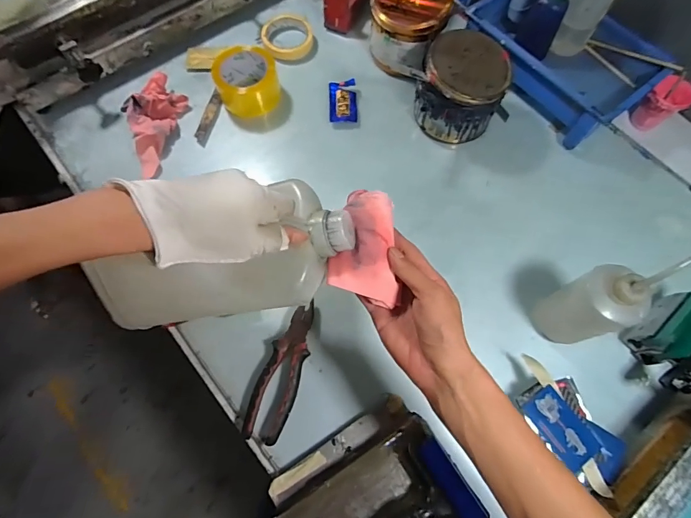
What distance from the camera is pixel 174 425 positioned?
1263 mm

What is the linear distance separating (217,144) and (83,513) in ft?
3.896

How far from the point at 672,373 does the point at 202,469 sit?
4.003ft

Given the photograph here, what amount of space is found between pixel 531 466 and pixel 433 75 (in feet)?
1.695

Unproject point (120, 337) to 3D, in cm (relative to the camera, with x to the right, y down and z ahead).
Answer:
(-72.2, 25.4, 130.6)

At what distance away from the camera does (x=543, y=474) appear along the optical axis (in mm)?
307

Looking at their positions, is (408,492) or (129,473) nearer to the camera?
(408,492)

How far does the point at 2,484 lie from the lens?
126.4cm

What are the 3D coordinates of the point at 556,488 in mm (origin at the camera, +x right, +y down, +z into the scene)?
(165, 180, 301)

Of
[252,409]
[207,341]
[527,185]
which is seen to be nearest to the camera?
[252,409]

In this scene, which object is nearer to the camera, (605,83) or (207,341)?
(207,341)

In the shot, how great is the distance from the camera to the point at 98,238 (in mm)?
288

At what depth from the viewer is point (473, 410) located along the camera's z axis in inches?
12.96

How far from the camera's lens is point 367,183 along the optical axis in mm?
698

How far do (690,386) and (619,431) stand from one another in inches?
4.17

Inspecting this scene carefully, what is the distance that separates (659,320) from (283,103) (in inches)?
26.77

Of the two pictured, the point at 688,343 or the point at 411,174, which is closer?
the point at 688,343

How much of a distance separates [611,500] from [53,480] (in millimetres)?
1537

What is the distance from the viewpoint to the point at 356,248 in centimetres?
40.3

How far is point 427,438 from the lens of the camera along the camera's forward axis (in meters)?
0.442

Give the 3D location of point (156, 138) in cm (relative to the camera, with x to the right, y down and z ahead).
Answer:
(-30.4, -19.4, 65.2)

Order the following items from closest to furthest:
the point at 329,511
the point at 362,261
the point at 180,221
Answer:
1. the point at 180,221
2. the point at 362,261
3. the point at 329,511

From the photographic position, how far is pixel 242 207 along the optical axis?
1.047ft
